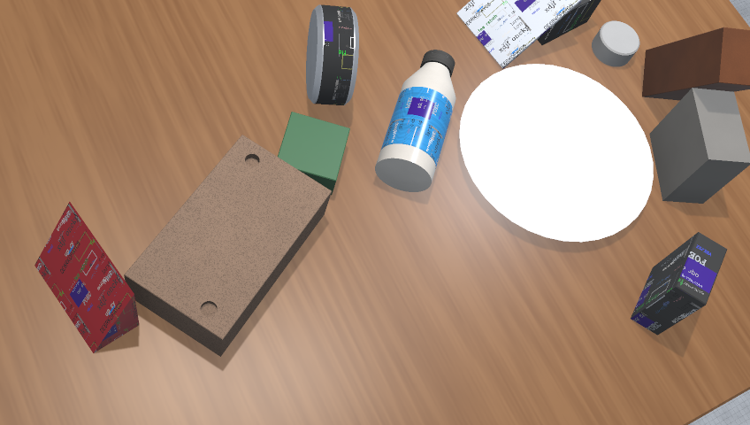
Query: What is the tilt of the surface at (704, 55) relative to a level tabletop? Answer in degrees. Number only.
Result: 90
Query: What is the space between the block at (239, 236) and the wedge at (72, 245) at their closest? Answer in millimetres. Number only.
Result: 5
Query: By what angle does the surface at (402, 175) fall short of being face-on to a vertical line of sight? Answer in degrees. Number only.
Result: 90
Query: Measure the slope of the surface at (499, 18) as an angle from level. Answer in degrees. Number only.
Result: 40
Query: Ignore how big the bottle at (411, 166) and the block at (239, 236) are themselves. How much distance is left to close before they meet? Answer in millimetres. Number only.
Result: 55
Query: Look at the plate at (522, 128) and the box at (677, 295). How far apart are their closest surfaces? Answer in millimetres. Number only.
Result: 42
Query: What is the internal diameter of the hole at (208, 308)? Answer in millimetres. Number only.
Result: 12
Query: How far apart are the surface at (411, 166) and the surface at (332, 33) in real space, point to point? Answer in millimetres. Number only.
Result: 128
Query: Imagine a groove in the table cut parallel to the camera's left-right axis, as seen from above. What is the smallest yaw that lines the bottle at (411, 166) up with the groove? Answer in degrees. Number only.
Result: 74
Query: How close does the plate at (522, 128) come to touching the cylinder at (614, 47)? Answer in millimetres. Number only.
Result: 40
